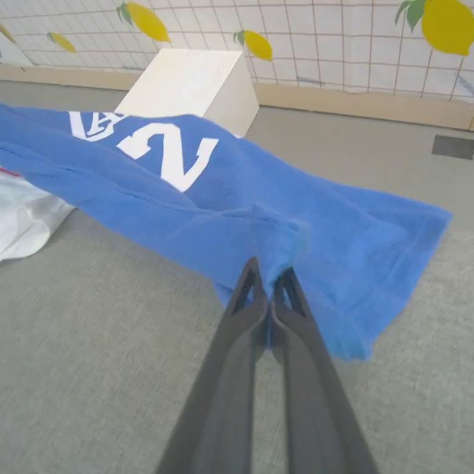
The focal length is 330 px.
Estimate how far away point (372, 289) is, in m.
0.171
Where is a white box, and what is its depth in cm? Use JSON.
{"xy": [193, 82], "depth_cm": 67.0}
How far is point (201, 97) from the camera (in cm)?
63.8
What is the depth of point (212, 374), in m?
0.064
